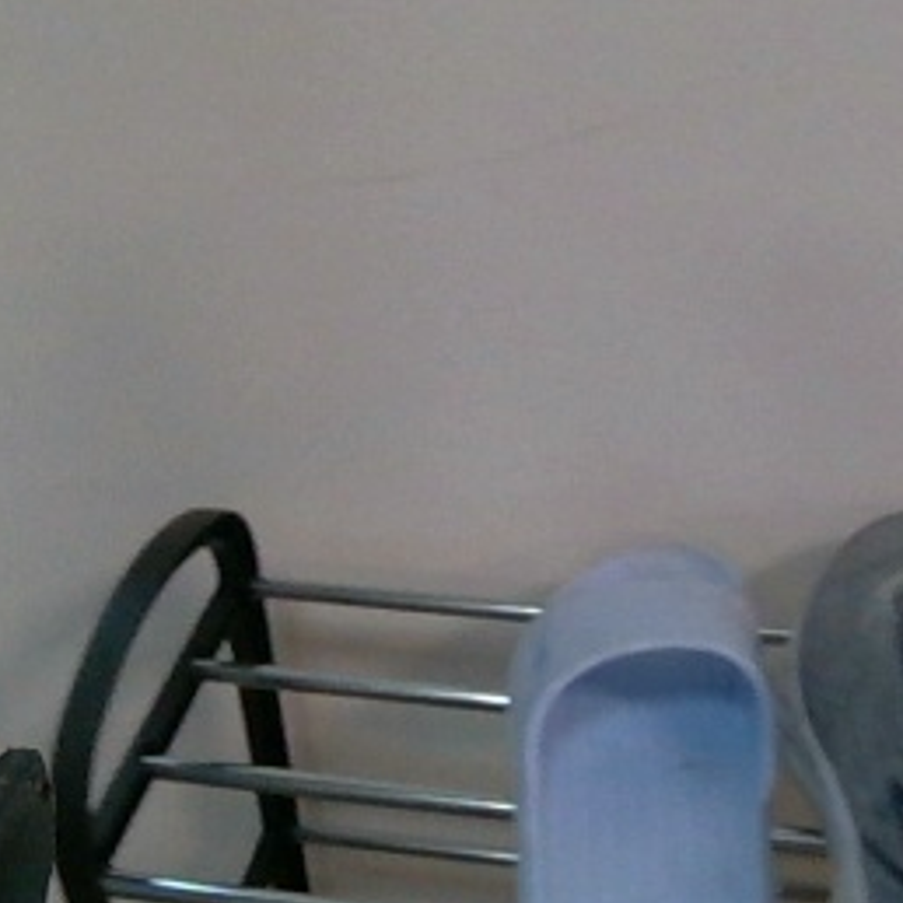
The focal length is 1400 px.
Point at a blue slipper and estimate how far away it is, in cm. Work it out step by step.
Position in the image: (649, 810)
Opposite edges: (517, 820), (772, 809)
Size in pixels = √((772 − 517)² + (820 − 809)²) = 255 px
Real size ≈ 9.1 cm
Depth = focal length × real size ÷ size in pixels = 1400 × 9.1 ÷ 255 = 50.0 cm
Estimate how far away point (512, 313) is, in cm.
59.1
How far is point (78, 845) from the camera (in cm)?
59.5
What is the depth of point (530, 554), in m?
0.65
